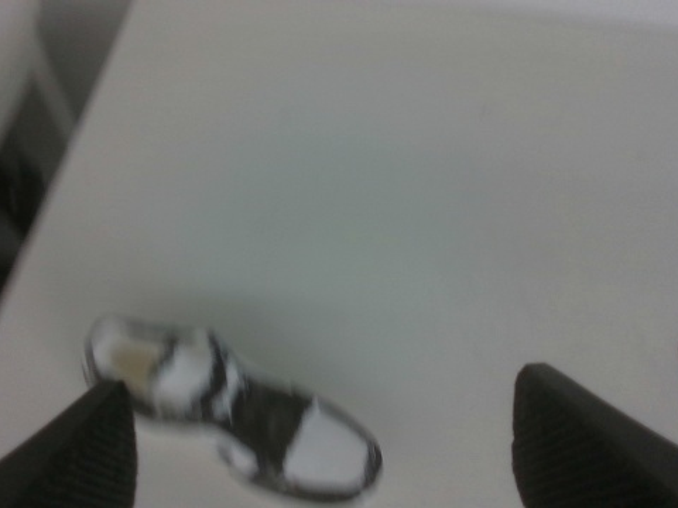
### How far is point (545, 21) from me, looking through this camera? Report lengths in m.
~0.516 m

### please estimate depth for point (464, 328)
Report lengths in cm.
~38.1 cm

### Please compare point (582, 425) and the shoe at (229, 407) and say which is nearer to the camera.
Point (582, 425)

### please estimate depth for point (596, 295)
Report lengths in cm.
~39.8 cm

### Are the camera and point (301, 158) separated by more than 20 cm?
Yes

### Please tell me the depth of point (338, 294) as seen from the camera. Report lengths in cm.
~38.6 cm

